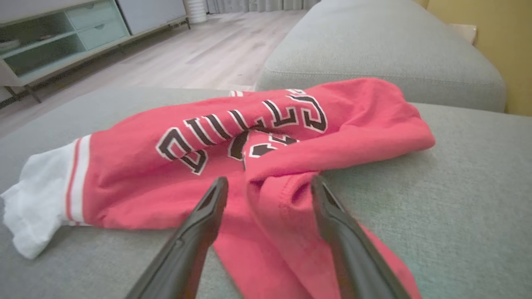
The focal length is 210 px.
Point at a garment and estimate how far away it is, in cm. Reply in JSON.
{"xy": [124, 180], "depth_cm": 17.2}
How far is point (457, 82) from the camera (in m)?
0.400
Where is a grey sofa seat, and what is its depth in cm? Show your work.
Pixel: (379, 38)
Edge pixels: (283, 40), (486, 58)
Size in pixels = √((486 - 283)² + (58 - 40)²) = 204 px
Real size ≈ 50.0 cm
Distance = focal length · real size / size in pixels = 210 · 50.0 / 204 = 51.5 cm
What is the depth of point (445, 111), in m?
0.260
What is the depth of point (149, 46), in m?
2.139
